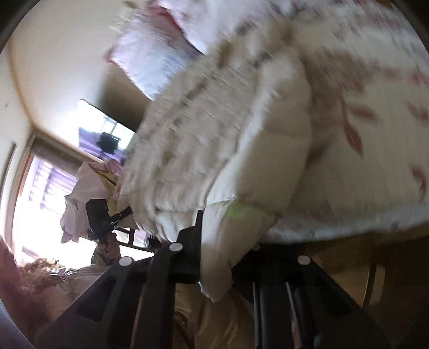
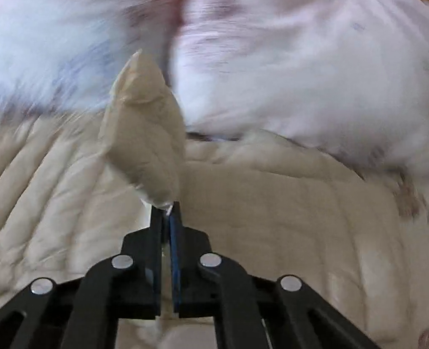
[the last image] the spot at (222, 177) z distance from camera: 291 millimetres
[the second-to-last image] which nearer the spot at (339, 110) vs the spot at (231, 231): the spot at (231, 231)
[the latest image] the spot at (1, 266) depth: 159 millimetres
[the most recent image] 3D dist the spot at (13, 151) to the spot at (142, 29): 234 millimetres
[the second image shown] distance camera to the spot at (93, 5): 265 millimetres
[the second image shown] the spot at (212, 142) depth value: 335 millimetres
